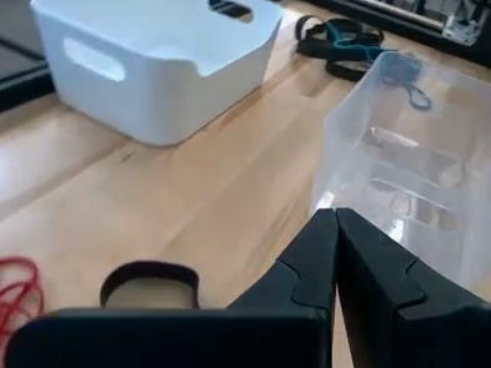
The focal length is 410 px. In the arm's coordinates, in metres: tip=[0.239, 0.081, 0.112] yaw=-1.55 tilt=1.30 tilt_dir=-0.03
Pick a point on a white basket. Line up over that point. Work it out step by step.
White basket: pixel (155, 60)
Spot straight below the gripper: below the image
Offset right in the image ~ -0.101 m
Offset up in the image ~ 0.177 m
Image right, in the arm's axes = (cos(yaw), sin(yaw)) = (cos(-1.55), sin(-1.55)) = (0.021, -1.000)
Image up, in the arm's axes = (-sin(yaw), cos(yaw)) = (1.000, 0.021)
Move = offset right * image right + offset up * image up = -0.101 * (0.021, -1.000) + 0.177 * (1.000, 0.021) = (0.175, 0.105) m
New position = tip + move = (0.239, 0.081) + (0.175, 0.105) = (0.414, 0.186) m
Length of the move = sqrt(0.175**2 + 0.105**2) = 0.204 m
Lined up before the move (within 0.02 m)? 0.204 >= 0.02, so no
